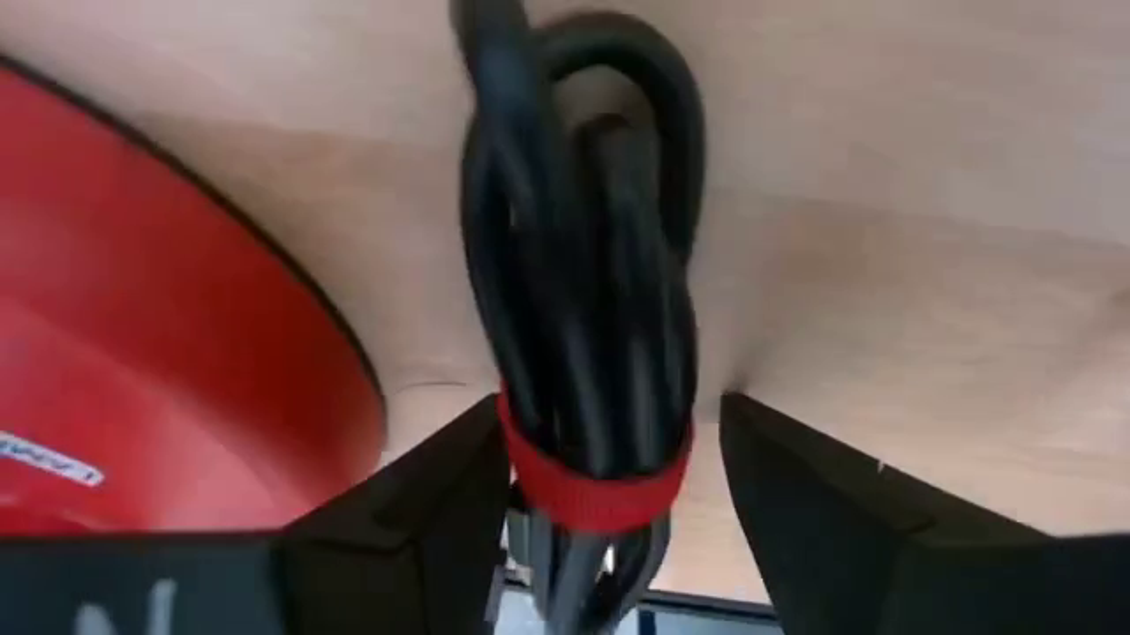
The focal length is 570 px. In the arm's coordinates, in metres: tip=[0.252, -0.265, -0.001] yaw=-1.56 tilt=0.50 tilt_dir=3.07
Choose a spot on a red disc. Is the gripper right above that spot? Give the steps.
Red disc: pixel (143, 336)
Going straight down, the gripper lands at: (622, 422)
Error right in the picture ≈ -0.072 m
Error up in the picture ≈ 0.033 m
Picture right, in the arm's axes = (cos(yaw), sin(yaw)) = (cos(-1.56), sin(-1.56)) = (0.011, -1.000)
Picture up, in the arm's axes = (-sin(yaw), cos(yaw)) = (1.000, 0.011)
Move = error right · picture right + error up · picture up = -0.072 · (0.011, -1.000) + 0.033 · (1.000, 0.011) = (0.032, 0.072) m
Goal = tip + move = (0.252, -0.265) + (0.032, 0.072) = (0.284, -0.193) m
Distance to move = √(0.032² + 0.072²) = 0.079 m
Lined up (within 0.02 m)? 0.079 ≥ 0.02, so no
